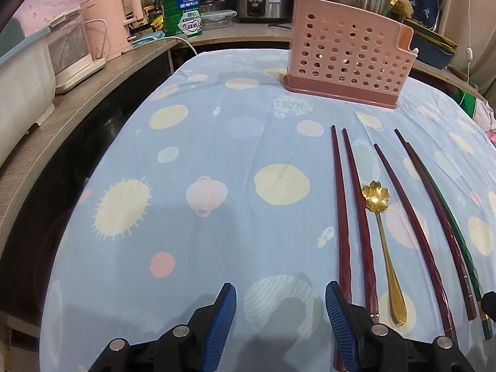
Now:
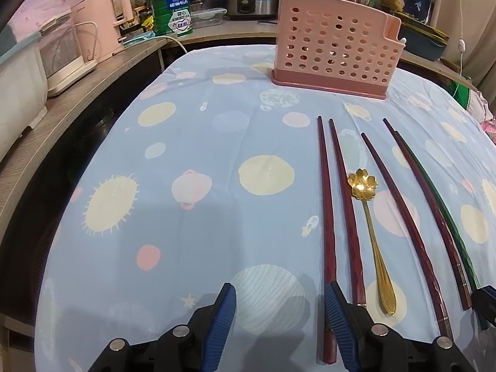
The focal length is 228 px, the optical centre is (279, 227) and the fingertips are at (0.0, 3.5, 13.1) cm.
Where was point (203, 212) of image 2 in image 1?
[219, 220]
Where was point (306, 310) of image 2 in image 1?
[322, 321]
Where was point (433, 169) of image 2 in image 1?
[442, 180]
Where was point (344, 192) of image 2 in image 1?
[358, 204]
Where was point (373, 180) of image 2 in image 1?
[386, 192]
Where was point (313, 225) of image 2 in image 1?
[329, 236]
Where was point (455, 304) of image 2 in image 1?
[461, 315]
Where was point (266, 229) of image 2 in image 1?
[282, 240]
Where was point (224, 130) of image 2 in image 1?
[238, 137]
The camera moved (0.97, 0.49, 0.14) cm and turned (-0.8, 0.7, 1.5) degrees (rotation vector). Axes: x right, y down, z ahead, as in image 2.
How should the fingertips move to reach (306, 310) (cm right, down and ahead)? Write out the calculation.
In image 1: (322, 321)
Lens distortion: too large to triangulate
Depth by eye: about 13.4 cm
Right of the camera: about 1.6 cm
Down from the camera: about 5.2 cm
From the fingertips = (right, down, depth) - fingertips = (1.6, 5.2, 13.4) - (0.0, 3.5, 13.1) = (1.6, 1.7, 0.3) cm
Would closing now pinch that exact spot? maybe
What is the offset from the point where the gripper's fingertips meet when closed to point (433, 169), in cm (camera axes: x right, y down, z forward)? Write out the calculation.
In image 1: (442, 180)
Lens distortion: too large to triangulate
Depth by eye: about 21.2 cm
Right of the camera: about 17.6 cm
Down from the camera: about -6.6 cm
From the fingertips = (right, down, depth) - fingertips = (17.6, -6.6, 21.2) - (0.0, 3.5, 13.1) = (17.6, -10.1, 8.1) cm
Would closing now pinch that exact spot? no
